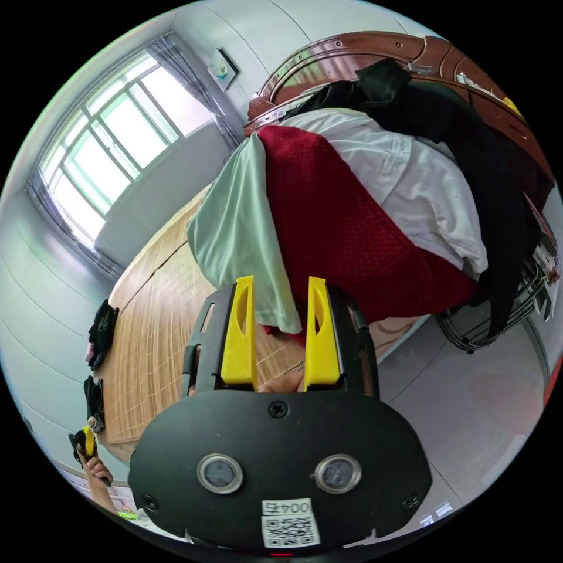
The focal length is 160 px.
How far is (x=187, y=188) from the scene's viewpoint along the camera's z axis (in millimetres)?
2215

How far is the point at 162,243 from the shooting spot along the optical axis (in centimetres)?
121.8

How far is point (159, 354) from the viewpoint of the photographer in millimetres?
472

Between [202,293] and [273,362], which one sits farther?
[202,293]

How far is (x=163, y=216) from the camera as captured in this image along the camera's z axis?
2.279 m

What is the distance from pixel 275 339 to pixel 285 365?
6.3cm

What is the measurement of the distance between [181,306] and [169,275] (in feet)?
1.057

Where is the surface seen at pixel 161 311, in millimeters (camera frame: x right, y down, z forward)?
(-536, 114, 609)

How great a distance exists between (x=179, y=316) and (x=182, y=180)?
107.67 inches

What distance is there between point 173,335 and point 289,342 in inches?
16.82

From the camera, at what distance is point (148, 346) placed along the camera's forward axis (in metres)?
0.532

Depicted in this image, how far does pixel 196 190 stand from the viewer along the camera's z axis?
230.6cm

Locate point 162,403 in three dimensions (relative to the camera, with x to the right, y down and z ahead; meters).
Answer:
(-0.380, 0.371, 0.353)

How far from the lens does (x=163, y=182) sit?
194.5 cm

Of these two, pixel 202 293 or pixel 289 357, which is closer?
pixel 289 357

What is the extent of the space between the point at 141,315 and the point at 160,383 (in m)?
0.515

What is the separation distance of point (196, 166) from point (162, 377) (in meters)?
2.972

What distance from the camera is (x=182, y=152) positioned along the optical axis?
5.879 feet

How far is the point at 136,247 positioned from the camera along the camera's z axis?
7.499 feet

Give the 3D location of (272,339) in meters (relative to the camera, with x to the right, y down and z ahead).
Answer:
(-0.021, 0.122, 0.361)
